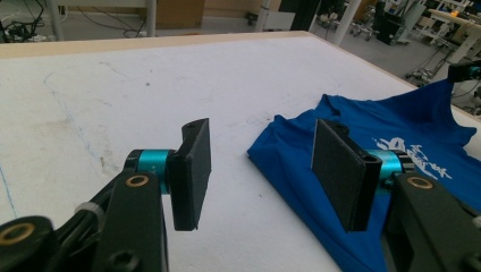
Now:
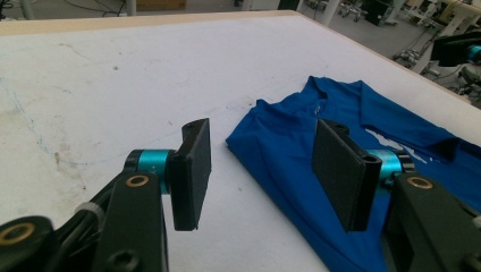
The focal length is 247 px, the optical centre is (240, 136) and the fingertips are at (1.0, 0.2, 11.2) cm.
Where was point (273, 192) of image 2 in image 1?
[291, 198]
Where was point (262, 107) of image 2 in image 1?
[280, 122]
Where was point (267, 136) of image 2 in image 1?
[285, 148]
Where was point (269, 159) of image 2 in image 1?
[287, 169]
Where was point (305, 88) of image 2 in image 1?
[319, 106]
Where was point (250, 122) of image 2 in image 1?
[268, 135]
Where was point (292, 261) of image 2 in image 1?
[308, 261]
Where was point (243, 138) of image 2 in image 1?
[263, 150]
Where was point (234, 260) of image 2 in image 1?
[256, 258]
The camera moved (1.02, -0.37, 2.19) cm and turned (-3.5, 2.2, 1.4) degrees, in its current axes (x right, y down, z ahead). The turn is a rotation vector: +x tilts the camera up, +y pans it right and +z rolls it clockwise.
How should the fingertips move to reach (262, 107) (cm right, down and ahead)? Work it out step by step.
Same point in image 1: (280, 122)
Lens distortion: small
With the camera's turn undone = (280, 122) rotated by (3.5, -2.2, -1.4) degrees = (270, 106)
Disparity in x = 270 - 262 = 8 px, too small to triangulate
Depth by eye ≈ 25.3 cm
Right of the camera = (x - centre x) * depth / focal length = (262 - 240) * 25.3 / 247 = 2.3 cm
Down from the camera = (y - centre y) * depth / focal length = (107 - 136) * 25.3 / 247 = -3.0 cm
Offset = (right, down, depth) - fingertips = (2.3, -3.0, 25.3) - (1.0, 0.2, 11.2) = (1.3, -3.2, 14.1) cm
If I closed now, would that point be between the fingertips? no
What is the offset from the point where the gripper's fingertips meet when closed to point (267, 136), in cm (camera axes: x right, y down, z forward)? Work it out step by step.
Same point in image 1: (285, 148)
Lens distortion: small
With the camera's turn undone = (285, 148) rotated by (3.5, -2.2, -1.4) degrees = (275, 132)
Disparity in x = 275 - 267 = 8 px, too small to triangulate
Depth by eye ≈ 22.5 cm
Right of the camera = (x - centre x) * depth / focal length = (267 - 240) * 22.5 / 247 = 2.5 cm
Down from the camera = (y - centre y) * depth / focal length = (136 - 136) * 22.5 / 247 = 0.0 cm
Offset = (right, down, depth) - fingertips = (2.5, 0.0, 22.5) - (1.0, 0.2, 11.2) = (1.5, -0.2, 11.3) cm
If I closed now, would that point be between the fingertips? no
